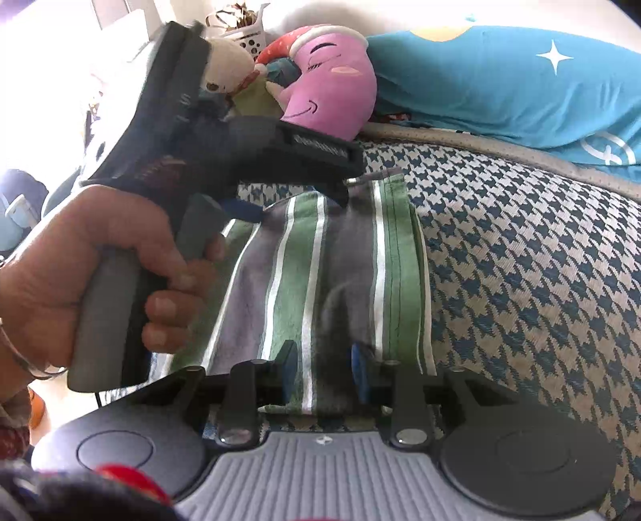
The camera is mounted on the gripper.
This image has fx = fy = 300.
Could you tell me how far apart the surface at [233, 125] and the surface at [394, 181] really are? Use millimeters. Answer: It's about 148 millimeters.
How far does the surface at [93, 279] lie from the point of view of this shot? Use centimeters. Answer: Roughly 10.2 centimeters from the viewpoint.
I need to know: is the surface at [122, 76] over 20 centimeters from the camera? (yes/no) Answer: no
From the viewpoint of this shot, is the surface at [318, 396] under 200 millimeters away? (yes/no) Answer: yes
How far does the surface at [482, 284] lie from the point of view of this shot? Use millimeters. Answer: Depth: 191 millimeters.
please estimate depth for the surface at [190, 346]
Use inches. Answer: Depth: 8.0 inches.
